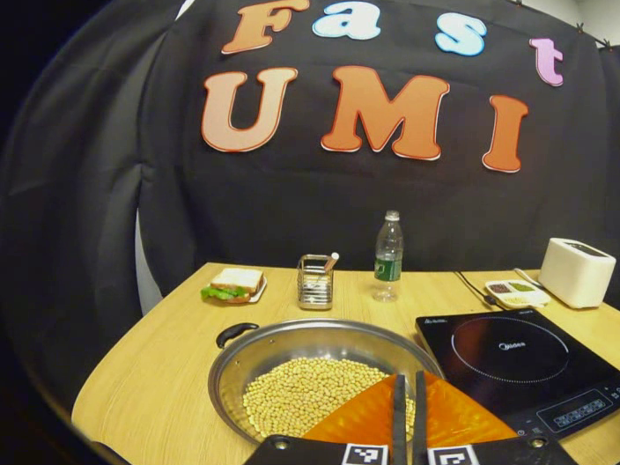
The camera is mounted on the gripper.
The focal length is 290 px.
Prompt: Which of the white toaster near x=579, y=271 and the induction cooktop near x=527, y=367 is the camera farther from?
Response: white toaster

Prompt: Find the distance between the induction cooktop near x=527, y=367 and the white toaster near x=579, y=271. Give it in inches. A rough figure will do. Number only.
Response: 15

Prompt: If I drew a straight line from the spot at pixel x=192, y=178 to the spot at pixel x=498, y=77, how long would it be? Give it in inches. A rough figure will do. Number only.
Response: 43

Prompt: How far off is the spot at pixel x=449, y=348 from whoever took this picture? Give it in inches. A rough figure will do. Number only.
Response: 14

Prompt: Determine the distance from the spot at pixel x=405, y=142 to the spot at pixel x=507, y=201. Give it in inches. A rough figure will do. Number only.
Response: 17

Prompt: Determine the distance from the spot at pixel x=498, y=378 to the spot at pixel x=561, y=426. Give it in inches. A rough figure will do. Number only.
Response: 5

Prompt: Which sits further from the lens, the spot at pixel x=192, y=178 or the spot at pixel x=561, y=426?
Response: spot at pixel x=192, y=178

